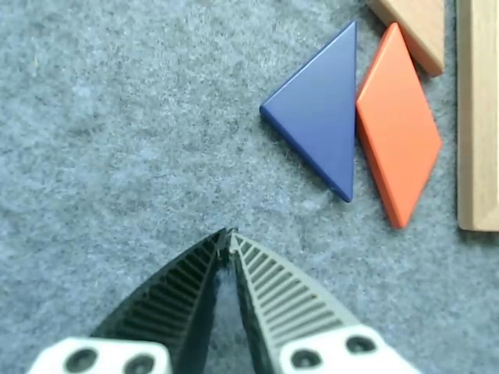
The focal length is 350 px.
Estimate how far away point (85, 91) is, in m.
0.131
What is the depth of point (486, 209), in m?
0.128
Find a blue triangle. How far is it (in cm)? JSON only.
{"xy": [320, 125], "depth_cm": 12.5}
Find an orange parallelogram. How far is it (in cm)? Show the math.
Position in the image: (398, 129)
Opposite edges: (359, 139), (432, 113)
Apparent size = sqrt((432 - 359)^2 + (139 - 113)^2) = 77 px
Physical size ≈ 2.7 cm
Depth = focal length * physical size / apparent size = 350 * 2.7 / 77 = 12.3 cm
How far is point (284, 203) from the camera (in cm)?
13.2
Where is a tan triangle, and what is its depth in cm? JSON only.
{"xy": [417, 23], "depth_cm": 12.7}
